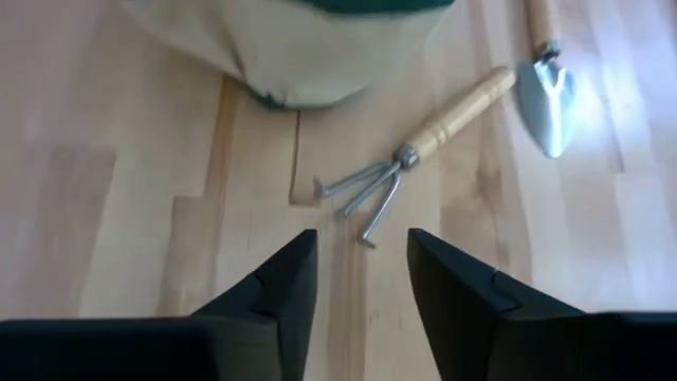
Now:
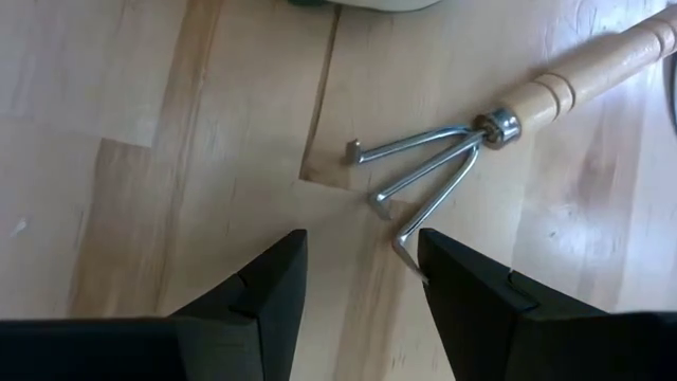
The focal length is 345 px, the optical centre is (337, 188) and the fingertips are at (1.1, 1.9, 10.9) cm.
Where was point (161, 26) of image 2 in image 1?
[202, 134]
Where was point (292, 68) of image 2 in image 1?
[277, 146]
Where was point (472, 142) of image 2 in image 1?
[394, 169]
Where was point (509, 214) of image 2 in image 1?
[432, 211]
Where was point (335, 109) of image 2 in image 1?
[305, 165]
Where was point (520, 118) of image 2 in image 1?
[416, 150]
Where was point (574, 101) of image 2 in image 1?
[447, 133]
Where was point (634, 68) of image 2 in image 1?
[479, 108]
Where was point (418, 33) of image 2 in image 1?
[348, 115]
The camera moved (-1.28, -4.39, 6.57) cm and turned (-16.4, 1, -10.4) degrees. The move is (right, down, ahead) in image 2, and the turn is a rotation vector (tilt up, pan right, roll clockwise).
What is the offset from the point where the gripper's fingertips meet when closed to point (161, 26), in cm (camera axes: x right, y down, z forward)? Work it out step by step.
Same point in image 1: (202, 134)
Lens distortion: small
Corrected for the turn = (202, 134) rotated by (16.4, -1, 10.4) degrees = (203, -3)
Shift in x = 203 - 161 = 42 px
Pixels from centre = 203 - 337 = -134 px
Depth = (focal length * move right - pixels from centre * move ahead) / shift = (345 * (-1.28) - (-134) * 6.57) / 42 = (-441.6 - (-880.38)) / 42 = 438.78 / 42 = 10.4 cm
Right of the camera = (x - centre x) * depth / focal length = (161 - 337) * 10.4 / 345 = -5.3 cm
Down from the camera = (y - centre y) * depth / focal length = (26 - 188) * 10.4 / 345 = -4.9 cm
Offset = (right, down, depth) - fingertips = (-5.3, -4.9, 10.4) - (1.1, 1.9, 10.9) = (-6.4, -6.8, -0.5) cm
Is that point where the fingertips would close? no
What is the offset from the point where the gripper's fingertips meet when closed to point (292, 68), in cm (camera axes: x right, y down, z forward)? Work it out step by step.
Same point in image 1: (277, 146)
Lens distortion: small
Corrected for the turn = (277, 146) rotated by (16.4, -1, 10.4) degrees = (284, 27)
Shift in y = 27 - 68 = -41 px
Pixels from centre = 27 - 188 = -161 px
Depth = (focal length * move down - pixels from centre * move ahead) / shift = (345 * (-4.39) - (-161) * 6.57) / (-41) = (-1514.55 - (-1057.77)) / (-41) = -456.78 / (-41) = 11.1 cm
Right of the camera = (x - centre x) * depth / focal length = (292 - 337) * 11.1 / 345 = -1.4 cm
Down from the camera = (y - centre y) * depth / focal length = (68 - 188) * 11.1 / 345 = -3.9 cm
Offset = (right, down, depth) - fingertips = (-1.4, -3.9, 11.1) - (1.1, 1.9, 10.9) = (-2.5, -5.8, 0.2) cm
Is that point where the fingertips would close? no
